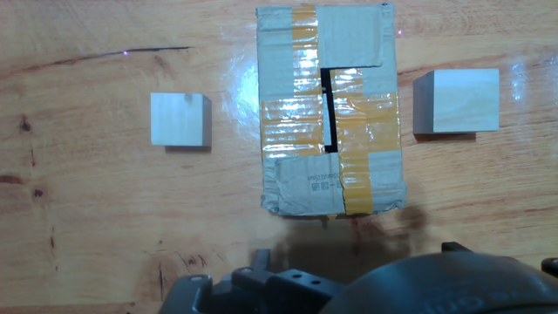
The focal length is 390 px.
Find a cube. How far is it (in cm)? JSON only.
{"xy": [456, 94], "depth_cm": 36.6}
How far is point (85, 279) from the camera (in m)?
0.431
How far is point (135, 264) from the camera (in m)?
0.430
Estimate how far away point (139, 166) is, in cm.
42.7
